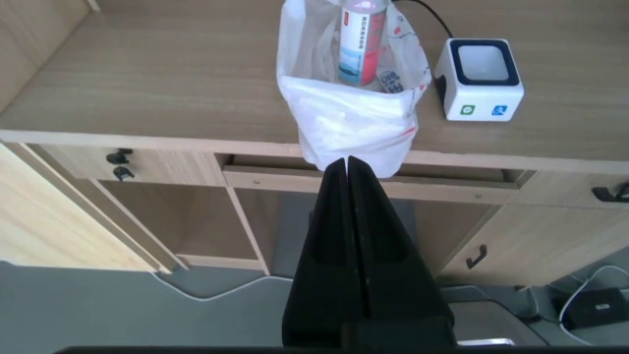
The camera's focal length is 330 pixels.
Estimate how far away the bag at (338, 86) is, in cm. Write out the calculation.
Physical size ~ 17.4 cm
Edges: (278, 82), (422, 93)
Size in the image = sqrt((422 - 278)**2 + (93 - 82)**2) = 144 px
Depth = focal length * physical size / size in the image = 330 * 17.4 / 144 = 39.9 cm
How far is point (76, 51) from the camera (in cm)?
58.6
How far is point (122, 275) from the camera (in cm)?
109.1
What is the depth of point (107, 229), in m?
0.763
